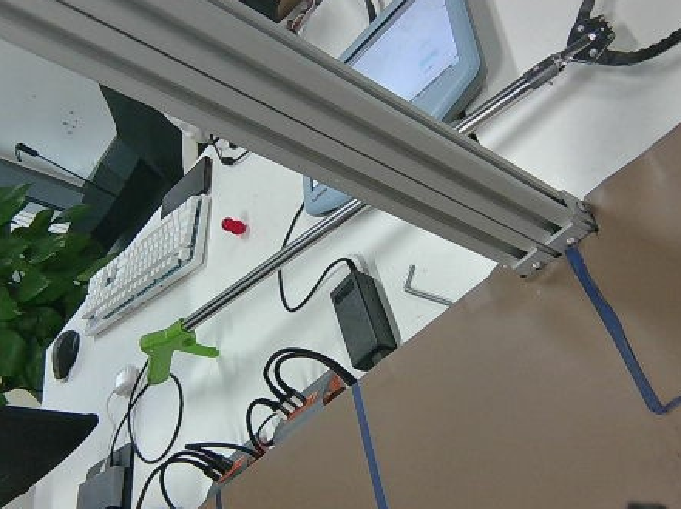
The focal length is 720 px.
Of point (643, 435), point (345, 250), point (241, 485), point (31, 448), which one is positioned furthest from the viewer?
point (31, 448)

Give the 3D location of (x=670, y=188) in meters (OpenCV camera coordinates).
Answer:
(0.217, -0.043, 0.471)

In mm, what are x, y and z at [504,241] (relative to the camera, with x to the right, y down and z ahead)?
(114, -9, 499)

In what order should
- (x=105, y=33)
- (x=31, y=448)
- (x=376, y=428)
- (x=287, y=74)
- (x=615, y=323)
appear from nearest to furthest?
(x=105, y=33), (x=287, y=74), (x=615, y=323), (x=376, y=428), (x=31, y=448)

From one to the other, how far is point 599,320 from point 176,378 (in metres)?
0.762

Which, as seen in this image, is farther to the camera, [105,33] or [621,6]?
[621,6]

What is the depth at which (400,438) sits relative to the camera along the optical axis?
0.594 m

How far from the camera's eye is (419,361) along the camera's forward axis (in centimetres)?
60.2

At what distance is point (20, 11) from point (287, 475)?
20.07 inches

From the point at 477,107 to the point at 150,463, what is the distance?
0.716 meters

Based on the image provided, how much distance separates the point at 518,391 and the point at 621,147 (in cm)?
23.2

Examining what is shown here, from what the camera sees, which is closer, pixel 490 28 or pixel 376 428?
pixel 376 428

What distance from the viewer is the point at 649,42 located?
0.609 meters

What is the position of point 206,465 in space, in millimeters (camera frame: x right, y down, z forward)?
(-163, 256, 870)

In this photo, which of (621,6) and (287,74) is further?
(621,6)

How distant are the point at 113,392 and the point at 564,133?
36.53 inches

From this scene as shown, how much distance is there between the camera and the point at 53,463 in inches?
39.24

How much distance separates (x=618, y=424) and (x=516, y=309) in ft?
0.386

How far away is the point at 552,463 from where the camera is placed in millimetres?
479

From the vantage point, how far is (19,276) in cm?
273.1

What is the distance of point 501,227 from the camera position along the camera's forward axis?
18.95 inches

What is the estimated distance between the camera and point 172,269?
1.173m

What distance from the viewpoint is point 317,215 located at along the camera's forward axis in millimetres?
886
